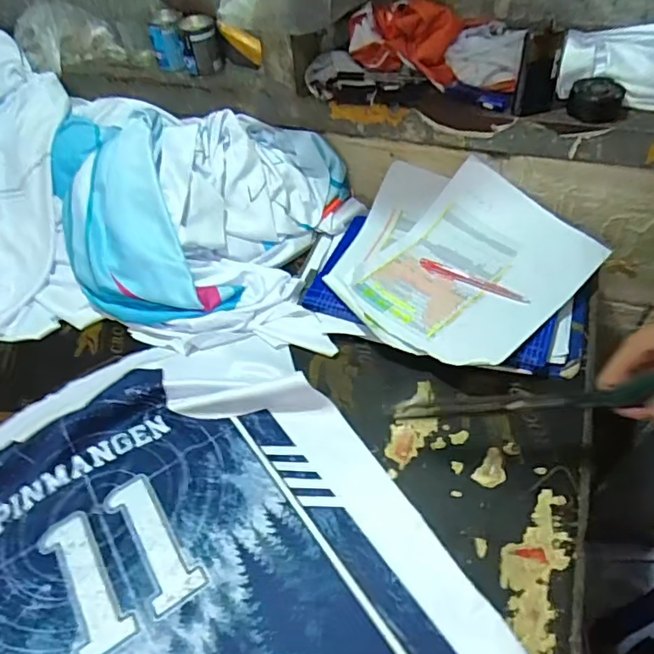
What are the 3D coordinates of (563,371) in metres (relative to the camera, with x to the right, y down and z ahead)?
(0.256, 0.048, 0.599)

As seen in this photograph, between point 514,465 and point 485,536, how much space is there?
79 mm

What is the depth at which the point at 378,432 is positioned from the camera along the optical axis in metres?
0.569

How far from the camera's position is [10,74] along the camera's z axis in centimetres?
78.6

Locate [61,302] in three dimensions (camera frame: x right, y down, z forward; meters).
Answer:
(-0.348, -0.033, 0.725)

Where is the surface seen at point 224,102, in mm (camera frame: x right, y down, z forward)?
(-140, -306, 753)

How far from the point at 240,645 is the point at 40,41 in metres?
0.823

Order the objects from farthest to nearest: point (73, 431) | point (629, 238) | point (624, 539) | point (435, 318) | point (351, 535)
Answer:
1. point (624, 539)
2. point (629, 238)
3. point (435, 318)
4. point (73, 431)
5. point (351, 535)

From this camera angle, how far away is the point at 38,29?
0.791 meters

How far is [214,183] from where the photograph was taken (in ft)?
2.390

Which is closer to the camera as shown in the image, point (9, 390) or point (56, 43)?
point (9, 390)

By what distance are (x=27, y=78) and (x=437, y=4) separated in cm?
57.7

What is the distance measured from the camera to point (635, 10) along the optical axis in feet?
2.016

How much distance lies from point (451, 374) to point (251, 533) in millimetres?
266

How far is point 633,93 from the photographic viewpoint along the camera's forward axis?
0.622m

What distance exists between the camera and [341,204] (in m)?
0.779

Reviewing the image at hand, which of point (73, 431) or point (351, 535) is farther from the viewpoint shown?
point (73, 431)

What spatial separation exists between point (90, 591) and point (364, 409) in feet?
1.004

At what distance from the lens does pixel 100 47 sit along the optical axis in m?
0.796

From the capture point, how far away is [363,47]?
0.692 meters

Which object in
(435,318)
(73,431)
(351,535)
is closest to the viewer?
(351,535)

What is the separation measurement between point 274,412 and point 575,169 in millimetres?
458

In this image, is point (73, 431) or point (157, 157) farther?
point (157, 157)
